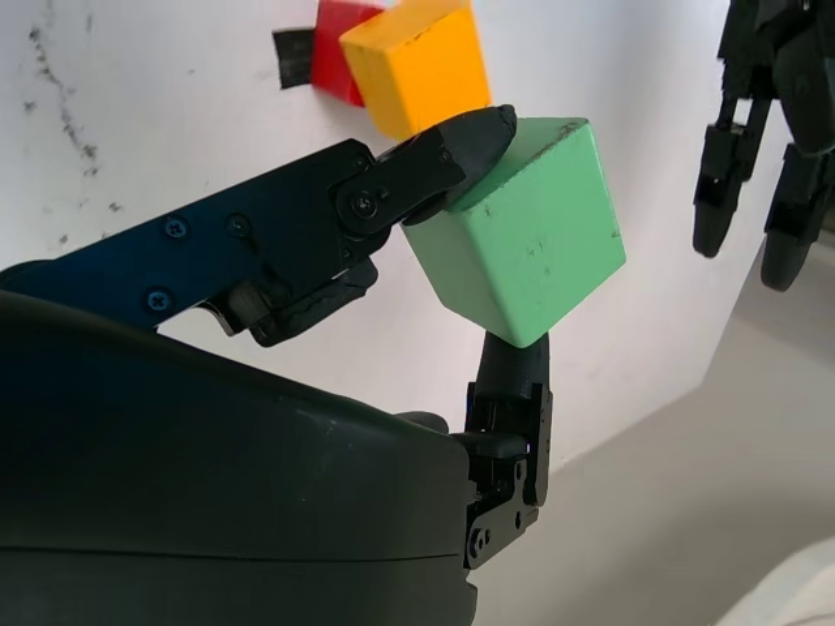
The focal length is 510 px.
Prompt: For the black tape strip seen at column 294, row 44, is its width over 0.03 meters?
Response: no

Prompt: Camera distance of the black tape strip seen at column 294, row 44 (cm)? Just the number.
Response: 28.6

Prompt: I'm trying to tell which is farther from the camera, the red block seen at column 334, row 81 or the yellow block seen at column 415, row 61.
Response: red block

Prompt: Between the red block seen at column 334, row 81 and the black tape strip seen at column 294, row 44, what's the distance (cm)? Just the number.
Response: 3.8

